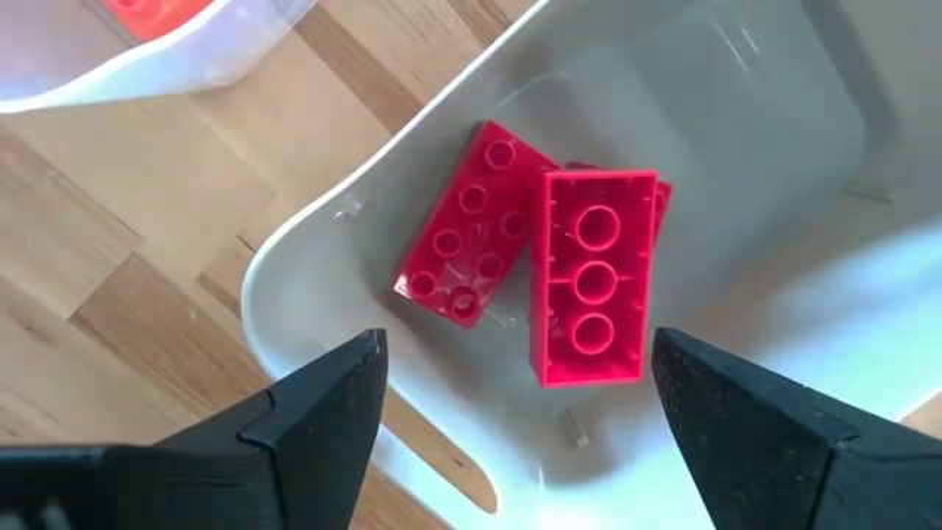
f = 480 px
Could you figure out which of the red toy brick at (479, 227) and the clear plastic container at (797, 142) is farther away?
The clear plastic container.
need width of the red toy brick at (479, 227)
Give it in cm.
3 cm.
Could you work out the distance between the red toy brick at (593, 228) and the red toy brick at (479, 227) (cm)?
4 cm.
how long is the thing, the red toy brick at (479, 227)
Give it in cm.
6 cm.
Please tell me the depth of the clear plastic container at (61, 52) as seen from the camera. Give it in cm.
15 cm.
